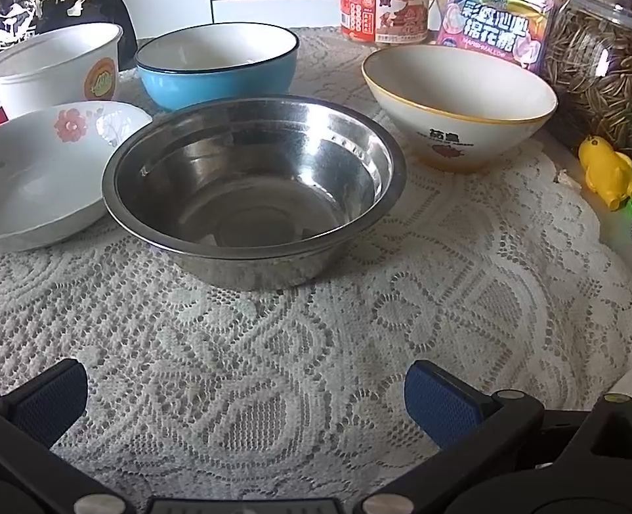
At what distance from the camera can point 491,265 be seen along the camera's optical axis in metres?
0.288

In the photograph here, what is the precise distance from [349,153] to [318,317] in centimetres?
11.4

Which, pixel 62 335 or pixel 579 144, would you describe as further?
pixel 579 144

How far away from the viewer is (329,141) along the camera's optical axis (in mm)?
322

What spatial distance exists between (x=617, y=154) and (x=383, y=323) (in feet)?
0.861

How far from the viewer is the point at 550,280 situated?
0.275 m

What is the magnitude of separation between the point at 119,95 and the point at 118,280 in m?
0.290

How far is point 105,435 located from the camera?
0.648ft

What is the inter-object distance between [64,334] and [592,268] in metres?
0.318

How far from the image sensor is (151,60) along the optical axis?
1.277ft

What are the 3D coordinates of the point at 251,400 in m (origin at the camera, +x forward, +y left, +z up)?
(0.218, 0.029, -0.066)

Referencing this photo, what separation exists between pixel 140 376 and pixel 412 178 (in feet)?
0.778

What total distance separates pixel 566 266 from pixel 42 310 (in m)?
0.320

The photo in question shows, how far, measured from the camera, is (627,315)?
0.244 m

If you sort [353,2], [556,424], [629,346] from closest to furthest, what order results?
[556,424]
[629,346]
[353,2]

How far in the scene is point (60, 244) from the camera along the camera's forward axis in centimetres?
29.1

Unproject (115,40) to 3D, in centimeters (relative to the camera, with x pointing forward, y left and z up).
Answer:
(38.7, 17.8, 19.9)

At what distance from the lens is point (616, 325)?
0.793 ft

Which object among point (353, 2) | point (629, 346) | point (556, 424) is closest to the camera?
point (556, 424)

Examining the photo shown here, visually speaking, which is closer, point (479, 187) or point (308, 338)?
point (308, 338)

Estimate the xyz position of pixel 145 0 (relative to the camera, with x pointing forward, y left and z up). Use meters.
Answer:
(1.520, 0.591, 0.932)

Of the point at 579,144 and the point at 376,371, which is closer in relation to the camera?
the point at 376,371

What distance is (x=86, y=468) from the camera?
18.5cm
